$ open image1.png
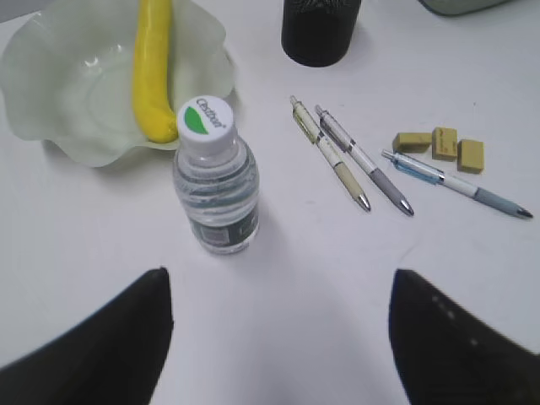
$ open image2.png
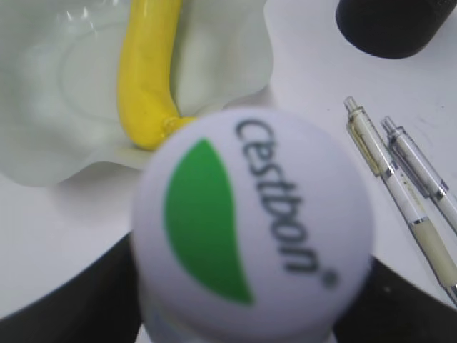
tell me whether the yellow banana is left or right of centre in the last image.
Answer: Left
